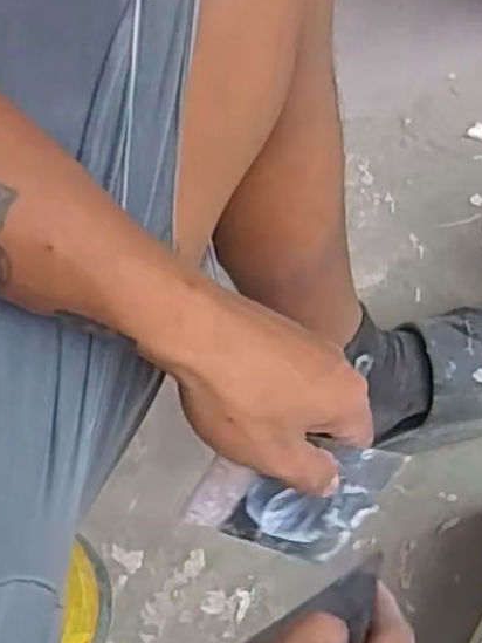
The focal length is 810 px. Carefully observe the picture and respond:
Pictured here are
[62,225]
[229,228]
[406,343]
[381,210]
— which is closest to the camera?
[62,225]

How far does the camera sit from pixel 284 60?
0.39 meters

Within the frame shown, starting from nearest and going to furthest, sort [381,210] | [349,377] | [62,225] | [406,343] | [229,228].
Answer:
[62,225], [349,377], [229,228], [406,343], [381,210]

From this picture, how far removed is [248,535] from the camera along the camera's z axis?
46.1 cm

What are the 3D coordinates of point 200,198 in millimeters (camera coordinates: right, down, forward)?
(-18, -60, 412)

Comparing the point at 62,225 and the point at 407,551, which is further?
the point at 407,551

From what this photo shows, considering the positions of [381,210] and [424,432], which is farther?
[381,210]

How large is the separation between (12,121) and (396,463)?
0.834ft

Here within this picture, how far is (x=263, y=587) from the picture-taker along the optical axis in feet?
2.28

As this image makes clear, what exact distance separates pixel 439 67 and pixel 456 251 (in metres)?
0.20

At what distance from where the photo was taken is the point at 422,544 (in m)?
0.68

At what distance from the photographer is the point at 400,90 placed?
828 mm

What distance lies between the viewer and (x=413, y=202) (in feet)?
2.60

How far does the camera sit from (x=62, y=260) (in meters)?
0.33

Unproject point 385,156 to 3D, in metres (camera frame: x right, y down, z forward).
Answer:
(0.145, -0.163, 0.812)

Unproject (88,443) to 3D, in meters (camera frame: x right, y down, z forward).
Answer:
(-0.072, 0.059, 0.396)

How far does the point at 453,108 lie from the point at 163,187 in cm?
52.2

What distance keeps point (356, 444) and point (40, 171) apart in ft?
0.67

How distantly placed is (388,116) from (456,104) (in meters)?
0.07

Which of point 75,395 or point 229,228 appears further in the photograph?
point 229,228

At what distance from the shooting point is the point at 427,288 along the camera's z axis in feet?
2.53

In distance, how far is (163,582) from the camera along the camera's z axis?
709mm

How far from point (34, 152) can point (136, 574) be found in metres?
0.47
